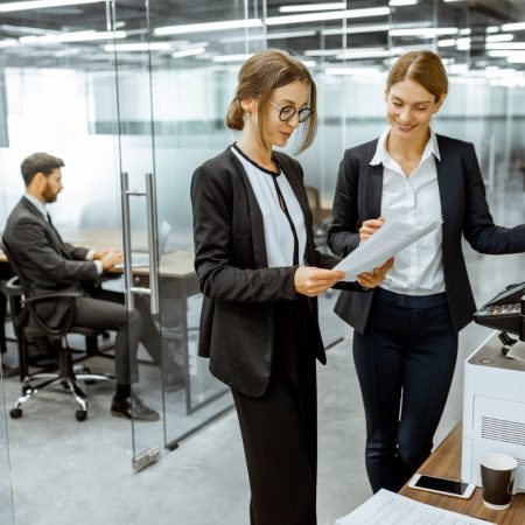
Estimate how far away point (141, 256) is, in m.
3.518
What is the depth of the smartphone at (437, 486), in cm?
166.0
